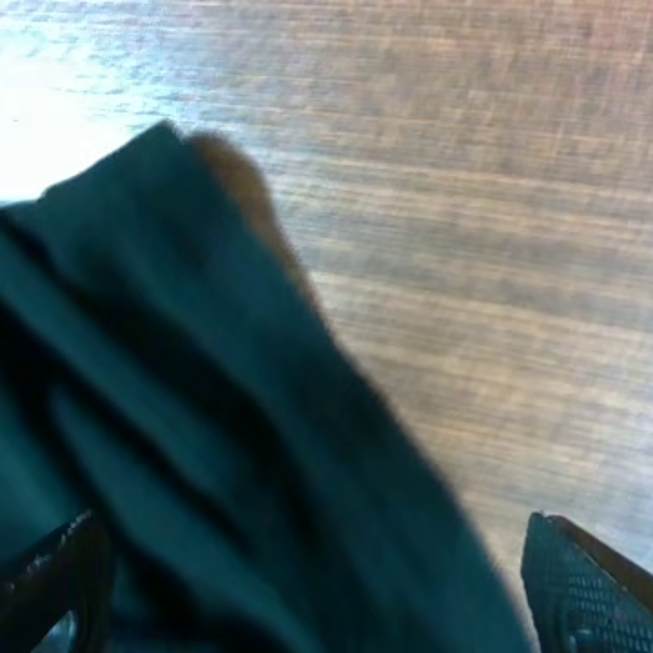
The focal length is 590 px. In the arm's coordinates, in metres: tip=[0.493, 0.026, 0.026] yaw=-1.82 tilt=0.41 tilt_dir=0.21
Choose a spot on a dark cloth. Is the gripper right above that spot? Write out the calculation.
Dark cloth: at (57, 356)
Spot straight below the gripper: (356, 485)
Error right in the image ≈ -0.065 m
Error up in the image ≈ 0.026 m
Image right, in the arm's axes = (cos(yaw), sin(yaw)) = (cos(-1.82), sin(-1.82)) = (-0.247, -0.969)
Image up, in the arm's axes = (-sin(yaw), cos(yaw)) = (0.969, -0.247)
Move = error right · image right + error up · image up = -0.065 · (-0.247, -0.969) + 0.026 · (0.969, -0.247) = (0.041, 0.057) m
Goal = tip + move = (0.493, 0.026) + (0.041, 0.057) = (0.534, 0.083) m
Length of the move = √(0.041² + 0.057²) = 0.070 m
Lined up (within 0.02 m)? 0.070 ≥ 0.02, so no
